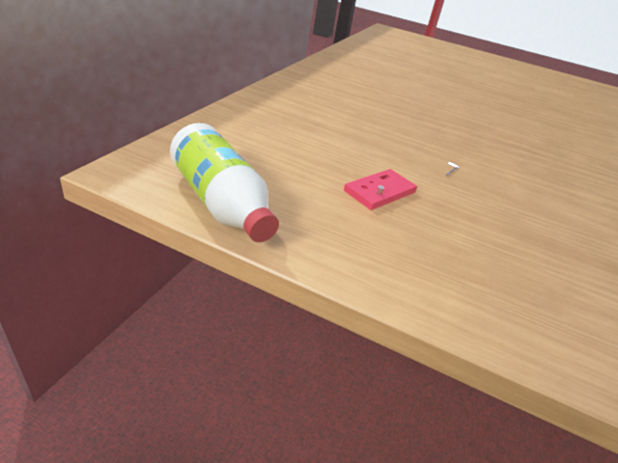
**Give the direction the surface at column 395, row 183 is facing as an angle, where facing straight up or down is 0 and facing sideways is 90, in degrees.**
0

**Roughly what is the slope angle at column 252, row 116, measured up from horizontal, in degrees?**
0

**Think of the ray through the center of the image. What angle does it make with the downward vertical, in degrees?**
53

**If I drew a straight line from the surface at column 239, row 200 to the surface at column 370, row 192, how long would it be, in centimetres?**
17.7

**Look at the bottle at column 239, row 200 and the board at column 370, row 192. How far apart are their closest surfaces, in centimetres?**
11.6

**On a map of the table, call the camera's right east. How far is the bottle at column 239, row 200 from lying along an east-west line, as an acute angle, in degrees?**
56

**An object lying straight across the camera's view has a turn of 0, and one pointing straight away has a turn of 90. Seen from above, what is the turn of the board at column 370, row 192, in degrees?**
40

